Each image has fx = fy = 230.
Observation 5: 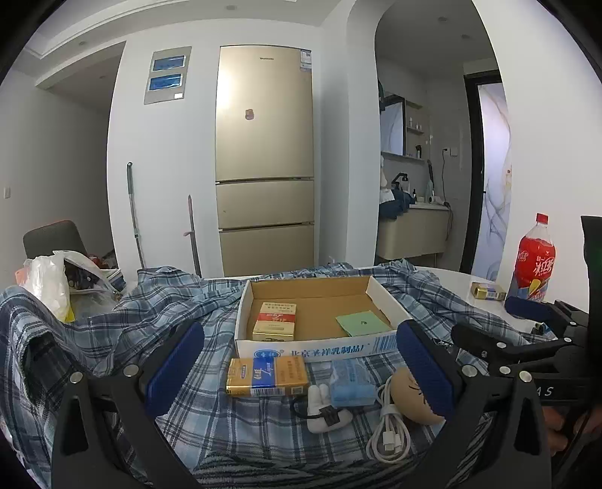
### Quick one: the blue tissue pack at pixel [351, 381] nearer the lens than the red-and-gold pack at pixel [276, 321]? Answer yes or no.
Yes

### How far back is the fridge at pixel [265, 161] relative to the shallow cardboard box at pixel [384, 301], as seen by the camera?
~72 cm

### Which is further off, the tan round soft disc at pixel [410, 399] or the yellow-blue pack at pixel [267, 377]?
The yellow-blue pack

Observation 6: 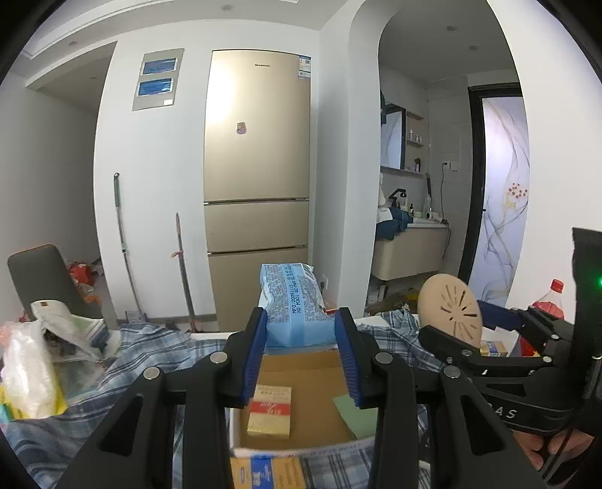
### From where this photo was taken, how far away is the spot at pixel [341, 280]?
~146 cm

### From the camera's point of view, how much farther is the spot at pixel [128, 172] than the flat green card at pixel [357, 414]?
~91 cm

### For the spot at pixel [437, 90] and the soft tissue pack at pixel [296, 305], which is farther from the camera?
The spot at pixel [437, 90]

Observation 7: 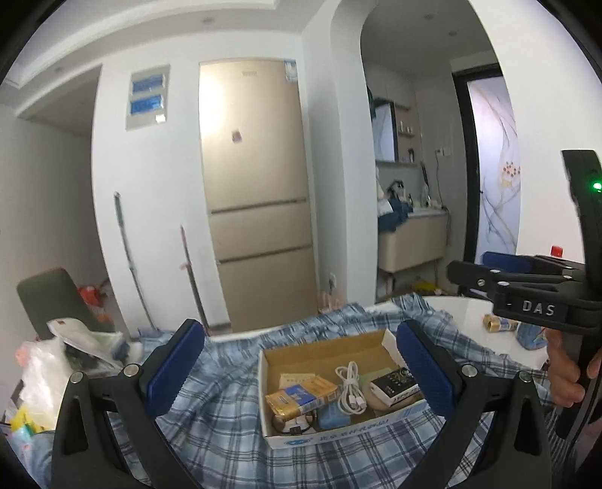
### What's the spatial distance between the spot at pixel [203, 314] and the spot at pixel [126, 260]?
~74 cm

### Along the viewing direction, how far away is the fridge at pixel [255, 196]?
~108 cm

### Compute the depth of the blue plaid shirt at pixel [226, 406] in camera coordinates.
~29 cm

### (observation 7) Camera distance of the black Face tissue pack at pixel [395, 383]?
~26 cm

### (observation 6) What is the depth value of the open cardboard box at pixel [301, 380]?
~35 cm

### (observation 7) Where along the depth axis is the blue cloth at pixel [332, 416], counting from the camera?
~25 cm

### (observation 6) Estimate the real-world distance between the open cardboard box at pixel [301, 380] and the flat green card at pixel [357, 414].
~12 cm

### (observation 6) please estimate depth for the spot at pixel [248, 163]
~100 cm

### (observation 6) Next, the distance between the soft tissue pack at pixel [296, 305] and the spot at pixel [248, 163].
~101 cm

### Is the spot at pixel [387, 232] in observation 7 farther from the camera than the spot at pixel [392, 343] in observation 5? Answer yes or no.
Yes

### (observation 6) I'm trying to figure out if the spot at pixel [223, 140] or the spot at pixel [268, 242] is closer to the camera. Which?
The spot at pixel [223, 140]

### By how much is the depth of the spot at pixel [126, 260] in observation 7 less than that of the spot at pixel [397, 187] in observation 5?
56 cm

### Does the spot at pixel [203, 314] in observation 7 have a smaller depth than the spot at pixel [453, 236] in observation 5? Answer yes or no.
Yes

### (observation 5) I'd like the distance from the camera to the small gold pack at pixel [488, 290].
~39 cm

